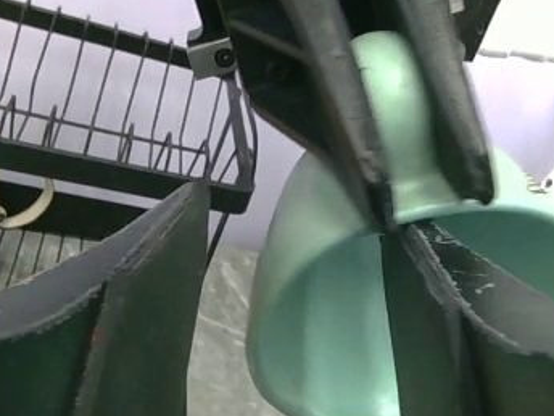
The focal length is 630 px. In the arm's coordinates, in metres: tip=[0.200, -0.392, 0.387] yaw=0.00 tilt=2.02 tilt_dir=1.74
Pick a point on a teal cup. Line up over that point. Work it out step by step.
Teal cup: pixel (337, 363)
Going straight down, the gripper lands at: (293, 199)
Error right in the picture ≈ 0.027 m
Error up in the picture ≈ -0.002 m
Picture right, in the arm's axes = (cos(yaw), sin(yaw)) = (cos(0.00), sin(0.00)) = (1.000, 0.000)
Picture up, in the arm's axes = (-sin(yaw), cos(yaw)) = (0.000, 1.000)
Move = error right · picture right + error up · picture up = 0.027 · (1.000, 0.000) + (-0.002) · (0.000, 1.000) = (0.027, -0.002) m
New position = tip + move = (0.200, -0.392) + (0.027, -0.002) = (0.227, -0.394) m
Distance to move = √(0.027² + (-0.002)²) = 0.027 m
Lined up to begin with (within 0.02 m)? 0.027 ≥ 0.02, so no
